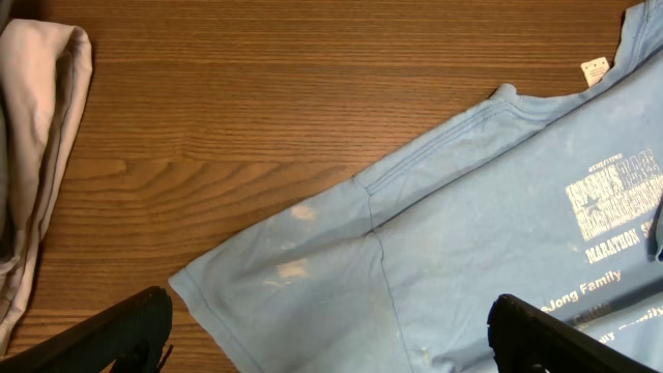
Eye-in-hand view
the fabric at (505, 207) horizontal offset from tool tip	0.151 m to the right
TCP advance needed to reach the fabric at (505, 207)	0.186 m
